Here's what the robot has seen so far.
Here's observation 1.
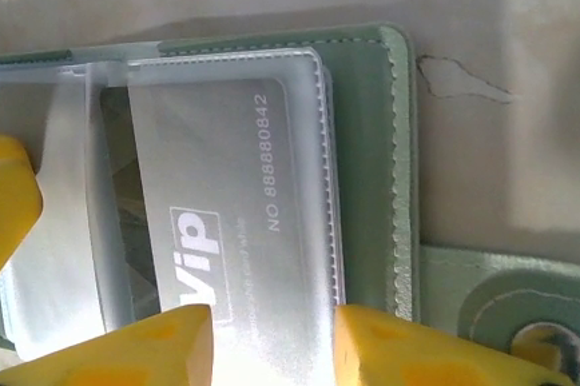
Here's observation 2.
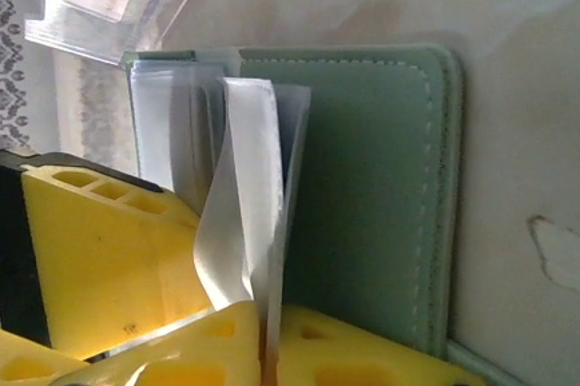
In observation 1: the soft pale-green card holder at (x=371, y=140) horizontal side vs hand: right
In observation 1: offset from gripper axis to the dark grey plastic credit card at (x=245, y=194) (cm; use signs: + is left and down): +0.6, -1.4
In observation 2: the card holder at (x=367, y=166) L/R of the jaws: right
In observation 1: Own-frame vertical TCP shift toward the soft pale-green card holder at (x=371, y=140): up
